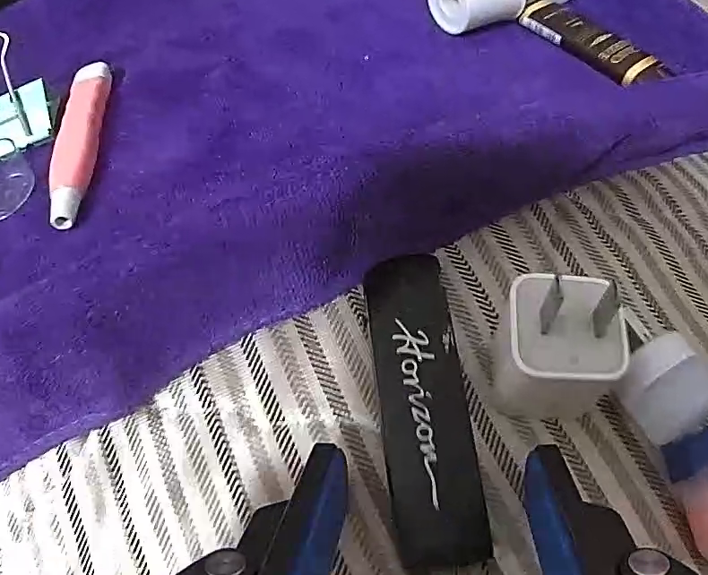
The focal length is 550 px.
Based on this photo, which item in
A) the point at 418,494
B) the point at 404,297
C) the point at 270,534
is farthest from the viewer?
the point at 404,297

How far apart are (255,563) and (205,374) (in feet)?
0.237

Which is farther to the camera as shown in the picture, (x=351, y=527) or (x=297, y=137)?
(x=297, y=137)

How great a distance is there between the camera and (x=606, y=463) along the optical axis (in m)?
0.121

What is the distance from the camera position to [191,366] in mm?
143

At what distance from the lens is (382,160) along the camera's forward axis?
0.128 metres

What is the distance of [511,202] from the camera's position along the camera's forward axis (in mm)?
156

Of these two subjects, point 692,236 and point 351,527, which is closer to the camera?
point 351,527

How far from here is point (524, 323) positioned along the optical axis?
0.116 metres

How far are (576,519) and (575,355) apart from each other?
4.0cm

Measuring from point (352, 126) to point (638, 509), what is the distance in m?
0.148

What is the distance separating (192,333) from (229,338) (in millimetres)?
11

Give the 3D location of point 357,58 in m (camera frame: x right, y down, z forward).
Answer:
(-0.001, -0.091, 0.204)

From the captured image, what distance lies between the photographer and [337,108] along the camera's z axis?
7.43 inches

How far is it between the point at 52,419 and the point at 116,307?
0.041 m

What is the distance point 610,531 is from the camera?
78mm

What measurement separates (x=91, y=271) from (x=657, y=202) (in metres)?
0.170

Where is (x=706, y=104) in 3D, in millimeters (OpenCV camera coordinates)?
(113, -63, 146)

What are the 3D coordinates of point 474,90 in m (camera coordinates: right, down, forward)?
(0.043, -0.074, 0.191)

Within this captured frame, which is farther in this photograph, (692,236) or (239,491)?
(692,236)

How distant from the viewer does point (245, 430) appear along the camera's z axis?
135 mm

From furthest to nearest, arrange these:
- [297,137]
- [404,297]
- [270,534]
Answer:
1. [297,137]
2. [404,297]
3. [270,534]

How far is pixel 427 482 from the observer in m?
0.114
